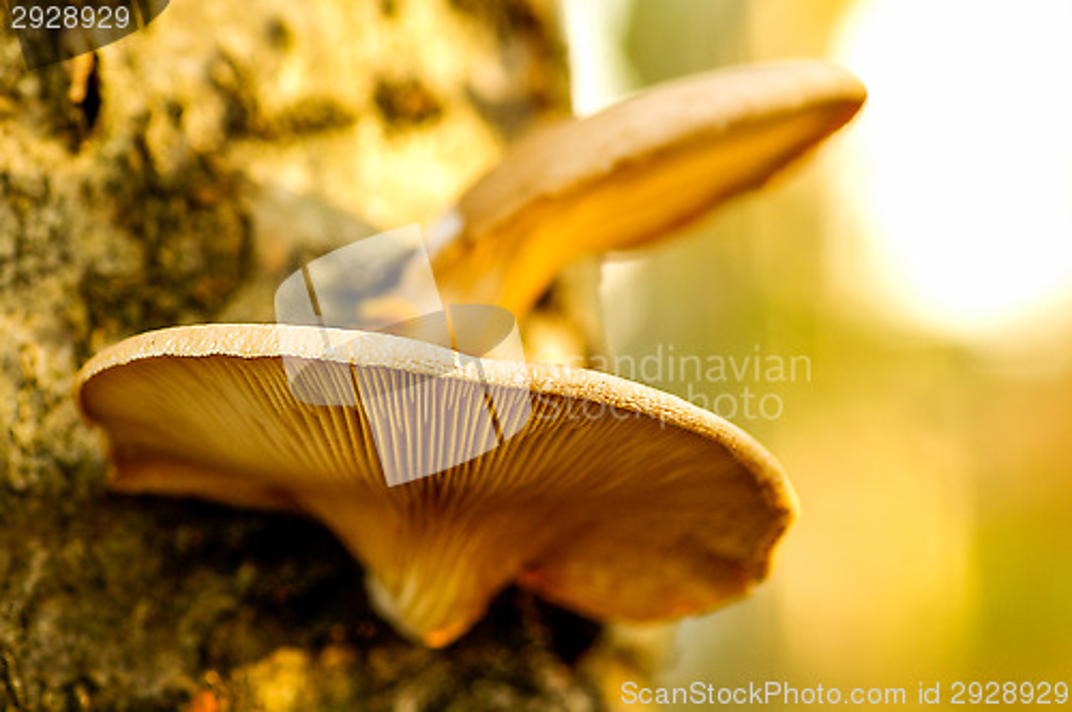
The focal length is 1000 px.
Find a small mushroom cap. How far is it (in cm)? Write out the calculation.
Pixel: (477, 517)
Opposite edges: (78, 395), (779, 537)
Size in the image = sqrt((779 - 78)^2 + (537 - 395)^2) = 715 px
True size ≈ 6.0 cm
Distance = focal length * true size / size in the image = 1000 * 6.0 / 715 = 8.4 cm
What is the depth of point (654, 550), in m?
0.100
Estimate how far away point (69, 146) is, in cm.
9.2
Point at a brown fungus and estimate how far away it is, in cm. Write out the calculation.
Pixel: (635, 172)
Opposite edges: (438, 267), (850, 73)
Size in the image = sqrt((850 - 438)^2 + (267 - 73)^2) = 455 px
True size ≈ 4.4 cm
Distance = focal length * true size / size in the image = 1000 * 4.4 / 455 = 9.7 cm
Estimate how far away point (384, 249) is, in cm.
10.3
